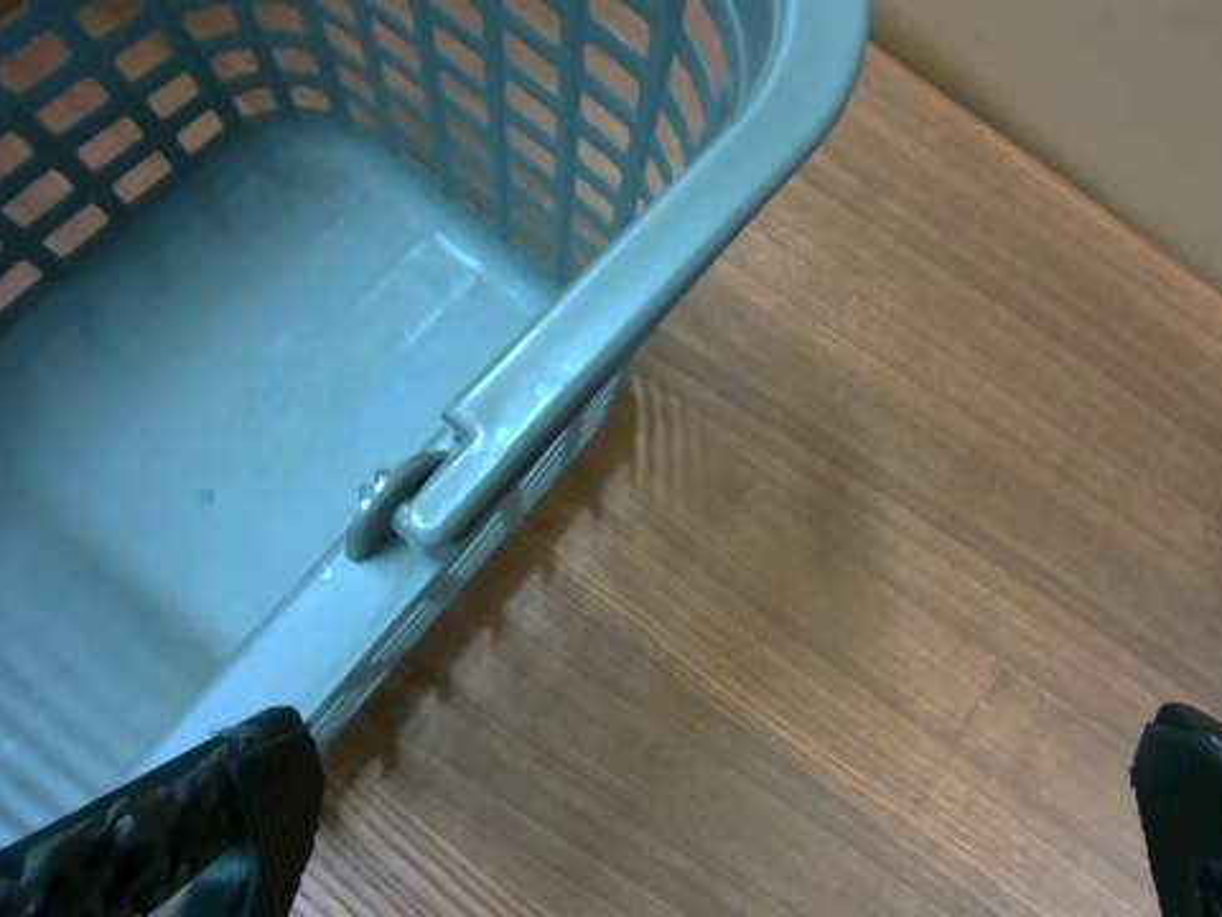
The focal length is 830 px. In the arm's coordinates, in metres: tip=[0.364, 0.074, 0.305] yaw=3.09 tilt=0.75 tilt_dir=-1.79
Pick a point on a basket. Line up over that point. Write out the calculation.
Basket: pixel (319, 227)
Going straight down, the gripper lands at: (627, 708)
Gap right in the image ≈ -0.161 m
Gap up in the image ≈ 0.226 m
Image right, in the arm's axes = (cos(yaw), sin(yaw)) = (cos(3.09), sin(3.09)) = (-0.999, 0.052)
Image up, in the arm's axes = (-sin(yaw), cos(yaw)) = (-0.052, -0.999)
Move = gap right * image right + gap up * image up = -0.161 * (-0.999, 0.052) + 0.226 * (-0.052, -0.999) = (0.149, -0.234) m
Goal = tip + move = (0.364, 0.074) + (0.149, -0.234) = (0.513, -0.160) m
Length of the move = sqrt(0.149^2 + (-0.234)^2) = 0.277 m
Lined up to begin with (within 0.02 m)? 0.277 >= 0.02, so no
